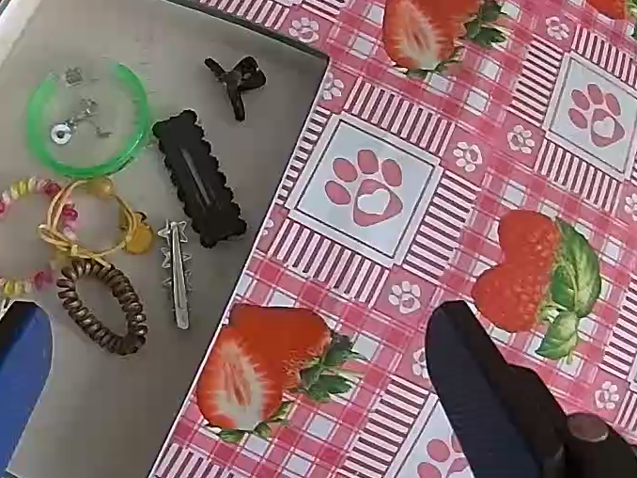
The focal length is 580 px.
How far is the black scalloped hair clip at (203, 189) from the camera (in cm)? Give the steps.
Physical size ≈ 8.0 cm
Edges: (171, 116), (225, 240)
Size in pixels = √((225 − 171)² + (240 − 116)²) = 135 px
Distance from the camera = focal length × physical size ÷ size in pixels = 580 × 8.0 ÷ 135 = 34.4 cm
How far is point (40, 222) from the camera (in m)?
0.330
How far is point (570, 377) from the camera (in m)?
0.296
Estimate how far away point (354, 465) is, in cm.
29.3
